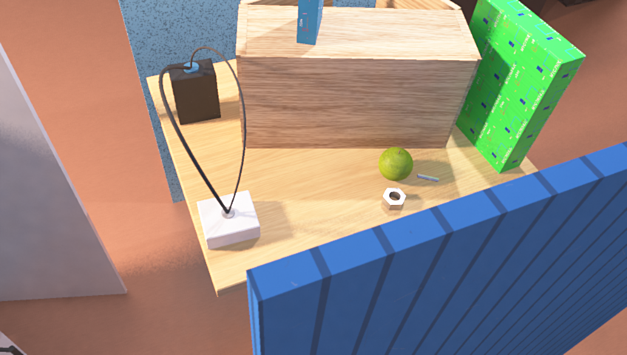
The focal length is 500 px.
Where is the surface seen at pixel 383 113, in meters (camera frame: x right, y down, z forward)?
(0.137, -0.125, 0.974)

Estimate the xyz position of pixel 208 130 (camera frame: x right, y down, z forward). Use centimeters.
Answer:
(-22.4, -10.0, 105.6)

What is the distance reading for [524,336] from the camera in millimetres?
711

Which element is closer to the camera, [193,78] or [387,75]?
[387,75]

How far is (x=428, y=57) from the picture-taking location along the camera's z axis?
2.885ft

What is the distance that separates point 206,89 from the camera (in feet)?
3.304

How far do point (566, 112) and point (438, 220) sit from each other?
7.525 ft

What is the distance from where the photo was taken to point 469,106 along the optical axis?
1052 mm

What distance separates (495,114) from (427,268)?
741mm

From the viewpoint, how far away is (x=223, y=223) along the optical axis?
87.0cm

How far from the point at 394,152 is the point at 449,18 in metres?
0.278

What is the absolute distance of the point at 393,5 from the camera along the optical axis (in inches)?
43.52

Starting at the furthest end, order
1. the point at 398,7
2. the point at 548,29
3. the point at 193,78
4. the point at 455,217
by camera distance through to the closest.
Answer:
the point at 398,7
the point at 193,78
the point at 548,29
the point at 455,217

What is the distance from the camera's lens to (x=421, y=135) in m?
1.031

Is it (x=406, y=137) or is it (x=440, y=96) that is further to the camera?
(x=406, y=137)

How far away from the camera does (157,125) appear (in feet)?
5.001

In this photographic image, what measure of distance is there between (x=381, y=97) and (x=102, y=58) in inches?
71.44

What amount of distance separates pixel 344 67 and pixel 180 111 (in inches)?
14.43

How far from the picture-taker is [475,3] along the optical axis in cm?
237.3

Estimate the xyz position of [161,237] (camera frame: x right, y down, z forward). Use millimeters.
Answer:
(-534, 212, 1745)

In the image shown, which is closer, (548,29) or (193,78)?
(548,29)

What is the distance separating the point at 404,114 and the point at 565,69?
288 mm

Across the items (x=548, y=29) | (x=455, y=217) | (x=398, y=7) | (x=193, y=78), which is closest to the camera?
(x=455, y=217)
